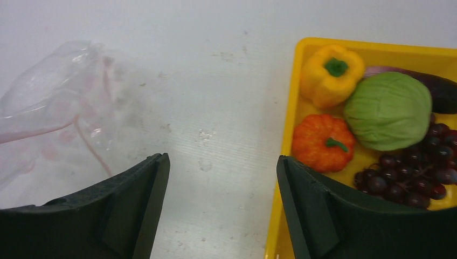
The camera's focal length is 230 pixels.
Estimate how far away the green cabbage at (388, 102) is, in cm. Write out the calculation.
Physical span: about 9.3 cm
Endpoints: (388, 72), (388, 150)
Span in pixels = 150 - 72 = 78 px
Distance = focal length * physical span / span in pixels = 230 * 9.3 / 78 = 27.4 cm
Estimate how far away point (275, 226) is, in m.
0.28
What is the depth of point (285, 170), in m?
0.13
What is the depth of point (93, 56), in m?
0.45
